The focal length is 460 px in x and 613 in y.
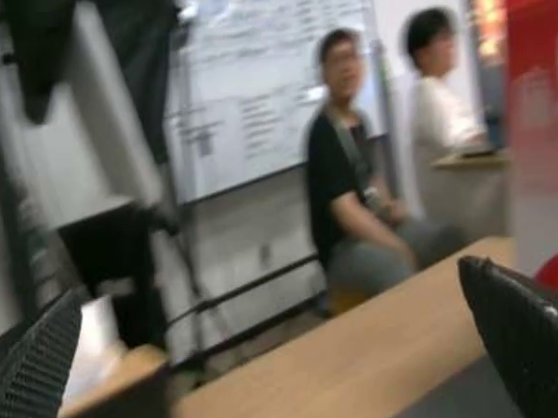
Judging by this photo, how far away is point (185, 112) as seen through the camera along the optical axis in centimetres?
242.1

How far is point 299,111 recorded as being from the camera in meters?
2.772

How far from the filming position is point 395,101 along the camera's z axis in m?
3.137

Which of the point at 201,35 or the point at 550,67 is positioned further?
the point at 201,35

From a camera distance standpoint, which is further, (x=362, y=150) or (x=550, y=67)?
(x=362, y=150)

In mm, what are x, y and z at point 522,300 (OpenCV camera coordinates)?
(50, 14, 99)

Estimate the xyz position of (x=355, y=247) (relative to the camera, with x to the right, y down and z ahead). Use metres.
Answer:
(0.306, 0.121, 1.888)

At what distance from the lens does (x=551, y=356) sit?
0.091m

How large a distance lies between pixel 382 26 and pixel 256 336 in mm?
1727

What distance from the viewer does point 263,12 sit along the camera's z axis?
265.6cm

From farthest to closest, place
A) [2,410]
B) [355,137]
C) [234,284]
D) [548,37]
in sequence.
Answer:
[234,284] → [355,137] → [548,37] → [2,410]

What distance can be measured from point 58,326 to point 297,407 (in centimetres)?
45.6

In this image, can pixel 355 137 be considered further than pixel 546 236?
Yes

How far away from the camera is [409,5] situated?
10.646 feet

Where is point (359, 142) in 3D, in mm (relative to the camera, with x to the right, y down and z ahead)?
(339, -208, 2021)

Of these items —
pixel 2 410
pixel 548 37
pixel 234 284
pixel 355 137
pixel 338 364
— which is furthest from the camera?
pixel 234 284

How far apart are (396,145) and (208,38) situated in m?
1.381

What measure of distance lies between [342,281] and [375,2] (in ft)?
5.737

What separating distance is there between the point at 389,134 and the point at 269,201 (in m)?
0.871

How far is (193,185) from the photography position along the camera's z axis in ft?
8.032

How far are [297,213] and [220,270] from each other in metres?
0.586

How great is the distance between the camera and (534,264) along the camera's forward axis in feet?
1.612

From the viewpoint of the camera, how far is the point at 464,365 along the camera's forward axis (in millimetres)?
529
